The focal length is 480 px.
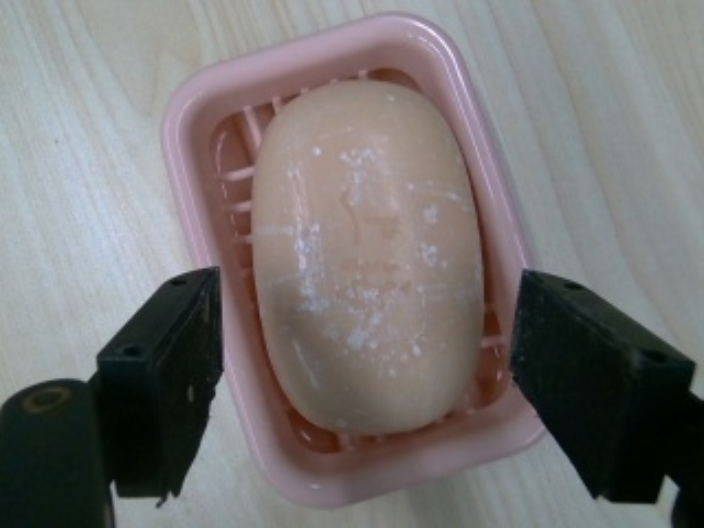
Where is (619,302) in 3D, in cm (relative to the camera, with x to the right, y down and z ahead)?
(8.7, 1.3, 16.3)

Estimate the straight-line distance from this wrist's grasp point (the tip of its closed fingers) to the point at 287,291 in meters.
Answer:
0.018

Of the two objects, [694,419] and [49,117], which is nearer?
[694,419]

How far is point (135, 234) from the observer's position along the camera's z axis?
0.157 meters

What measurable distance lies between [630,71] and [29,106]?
0.205m

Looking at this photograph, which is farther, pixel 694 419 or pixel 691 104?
pixel 691 104

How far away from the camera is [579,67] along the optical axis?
16.5 centimetres

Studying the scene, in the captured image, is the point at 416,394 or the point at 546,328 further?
the point at 416,394

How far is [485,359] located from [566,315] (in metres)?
0.069

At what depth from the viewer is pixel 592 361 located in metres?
0.070

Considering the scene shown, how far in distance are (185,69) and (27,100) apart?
0.185 ft

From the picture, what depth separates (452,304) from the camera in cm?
11.8

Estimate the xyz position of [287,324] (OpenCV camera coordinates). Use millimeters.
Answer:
(-16, 15, 117)

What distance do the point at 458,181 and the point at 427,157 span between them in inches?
0.40

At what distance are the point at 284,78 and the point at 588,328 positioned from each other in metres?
0.100

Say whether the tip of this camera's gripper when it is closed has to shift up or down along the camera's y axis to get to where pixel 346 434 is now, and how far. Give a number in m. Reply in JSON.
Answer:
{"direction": "down", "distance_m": 0.039}

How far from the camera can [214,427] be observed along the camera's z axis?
155 millimetres

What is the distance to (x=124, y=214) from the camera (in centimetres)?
15.7

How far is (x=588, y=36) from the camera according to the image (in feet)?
0.545

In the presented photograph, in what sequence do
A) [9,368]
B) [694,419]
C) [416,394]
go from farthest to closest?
[9,368], [416,394], [694,419]

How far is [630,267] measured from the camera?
0.163 metres

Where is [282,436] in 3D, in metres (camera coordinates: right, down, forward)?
(-0.018, 0.045, 0.125)

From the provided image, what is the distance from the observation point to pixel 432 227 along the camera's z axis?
0.117 m

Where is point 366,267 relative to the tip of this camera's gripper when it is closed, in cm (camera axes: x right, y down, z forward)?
(0.2, -0.6, 0.2)

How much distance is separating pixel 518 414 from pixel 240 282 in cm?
8.2

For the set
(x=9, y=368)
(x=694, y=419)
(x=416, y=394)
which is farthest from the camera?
(x=9, y=368)

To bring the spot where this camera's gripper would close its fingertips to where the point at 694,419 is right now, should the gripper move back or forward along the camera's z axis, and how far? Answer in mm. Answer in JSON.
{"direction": "back", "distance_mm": 49}
